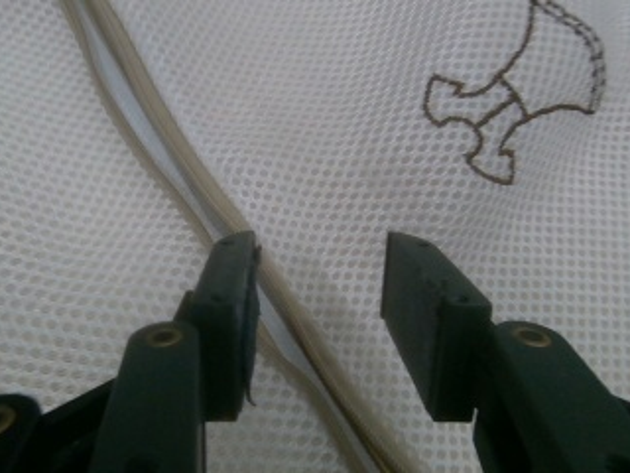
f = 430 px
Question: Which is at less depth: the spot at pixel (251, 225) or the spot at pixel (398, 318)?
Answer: Measured from the camera, the closer of the spot at pixel (251, 225) and the spot at pixel (398, 318) is the spot at pixel (398, 318).

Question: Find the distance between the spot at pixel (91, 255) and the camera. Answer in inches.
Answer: From the viewpoint of this photo, the spot at pixel (91, 255) is 4.6in away.

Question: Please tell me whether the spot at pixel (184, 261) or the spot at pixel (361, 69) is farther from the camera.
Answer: Out of the spot at pixel (184, 261) and the spot at pixel (361, 69), the one further from the camera is the spot at pixel (361, 69).

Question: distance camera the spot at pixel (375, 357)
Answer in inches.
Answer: From where the picture was taken, the spot at pixel (375, 357) is about 4.5in away.

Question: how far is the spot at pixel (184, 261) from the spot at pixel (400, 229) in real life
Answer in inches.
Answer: The spot at pixel (400, 229) and the spot at pixel (184, 261) sit about 2.6in from each other.

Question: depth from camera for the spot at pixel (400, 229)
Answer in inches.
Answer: The depth at the spot at pixel (400, 229) is 5.3in.

